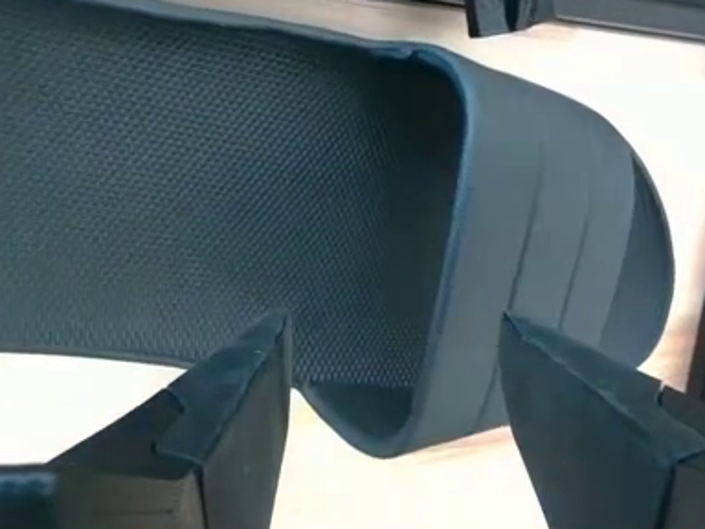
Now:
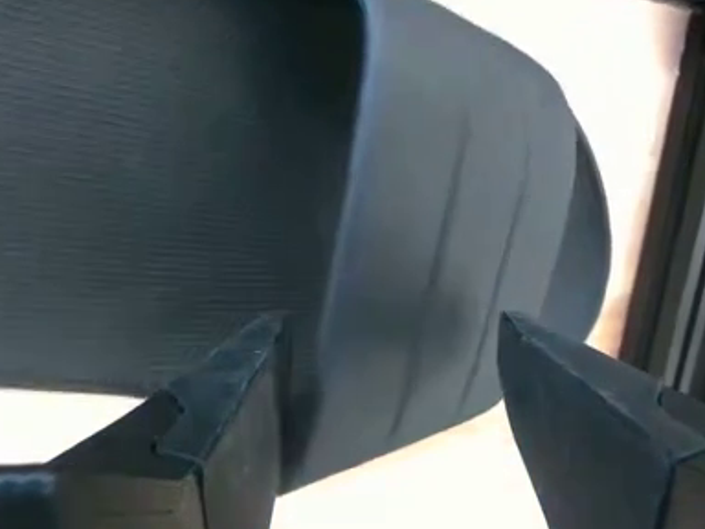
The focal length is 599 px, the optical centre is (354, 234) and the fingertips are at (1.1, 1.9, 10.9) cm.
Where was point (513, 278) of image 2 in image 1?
[578, 297]
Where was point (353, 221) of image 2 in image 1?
[454, 251]
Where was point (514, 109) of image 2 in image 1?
[580, 158]
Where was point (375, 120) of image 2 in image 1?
[472, 182]
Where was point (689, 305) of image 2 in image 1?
out of view
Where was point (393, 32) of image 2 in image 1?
[487, 112]
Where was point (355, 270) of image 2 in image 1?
[456, 290]
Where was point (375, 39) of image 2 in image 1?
[472, 119]
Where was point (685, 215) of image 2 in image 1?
out of view
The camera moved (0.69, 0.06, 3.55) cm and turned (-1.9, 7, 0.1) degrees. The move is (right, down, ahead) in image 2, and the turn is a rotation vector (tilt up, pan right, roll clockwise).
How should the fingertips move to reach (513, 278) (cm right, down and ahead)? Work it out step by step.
Match in image 1: (578, 297)
Lens distortion: small, but the point shifts too little to triangulate reliably
Estimated depth: about 13.4 cm
Right of the camera = (x - centre x) * depth / focal length = (513 - 354) * 13.4 / 599 = 3.6 cm
Down from the camera = (y - centre y) * depth / focal length = (278 - 234) * 13.4 / 599 = 1.0 cm
Offset = (right, down, depth) - fingertips = (3.6, 1.0, 13.4) - (1.1, 1.9, 10.9) = (2.5, -0.9, 2.5) cm
Is that point where the fingertips would close? no
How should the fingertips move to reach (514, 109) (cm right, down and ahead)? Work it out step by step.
Match in image 1: (580, 158)
Lens distortion: small
Without the rotation = (580, 158) rotated by (1.9, -7, -0.1) degrees = (500, 141)
Disparity in y = 141 - 109 = 32 px
Pixels from centre = 141 - 234 = -93 px
Depth = (focal length * move down - pixels from centre * move ahead) / disparity = (599 * 0.06 - (-93) * 3.55) / 32 = (35.94 - (-330.15)) / 32 = 366.09 / 32 = 11.4 cm
Right of the camera = (x - centre x) * depth / focal length = (514 - 354) * 11.4 / 599 = 3.0 cm
Down from the camera = (y - centre y) * depth / focal length = (109 - 234) * 11.4 / 599 = -2.4 cm
Offset = (right, down, depth) - fingertips = (3.0, -2.4, 11.4) - (1.1, 1.9, 10.9) = (1.9, -4.3, 0.5) cm
Is that point where the fingertips would close? no
